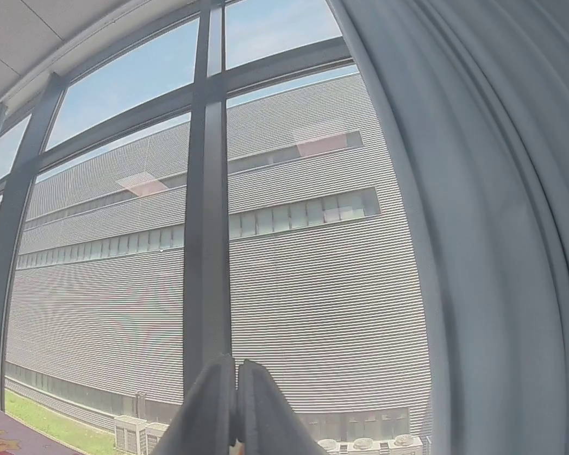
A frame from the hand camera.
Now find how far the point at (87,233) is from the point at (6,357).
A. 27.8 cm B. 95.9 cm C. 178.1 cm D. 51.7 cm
B.

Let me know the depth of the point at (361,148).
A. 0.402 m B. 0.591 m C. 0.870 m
C.

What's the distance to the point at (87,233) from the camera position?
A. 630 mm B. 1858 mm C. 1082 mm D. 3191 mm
C.

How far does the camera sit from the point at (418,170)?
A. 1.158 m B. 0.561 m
B.

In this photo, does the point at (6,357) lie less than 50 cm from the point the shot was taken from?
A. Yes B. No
B.

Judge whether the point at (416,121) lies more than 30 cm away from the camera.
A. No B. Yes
B.

